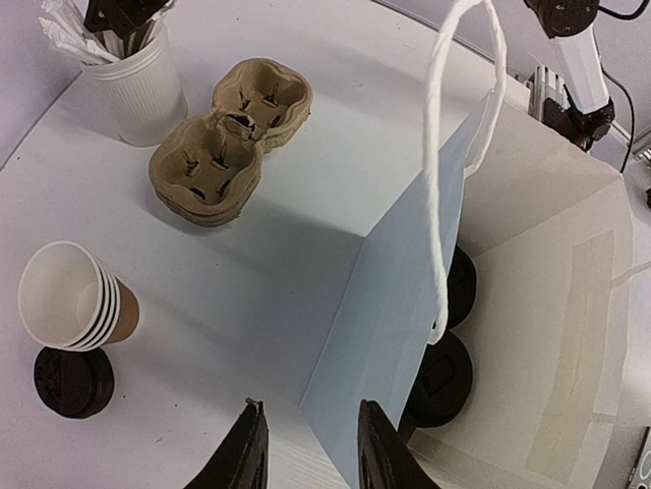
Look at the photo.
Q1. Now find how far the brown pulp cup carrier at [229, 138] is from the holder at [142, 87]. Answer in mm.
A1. 115 mm.

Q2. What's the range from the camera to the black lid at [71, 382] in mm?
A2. 277 mm.

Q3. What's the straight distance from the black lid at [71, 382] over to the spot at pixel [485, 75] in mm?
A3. 770 mm.

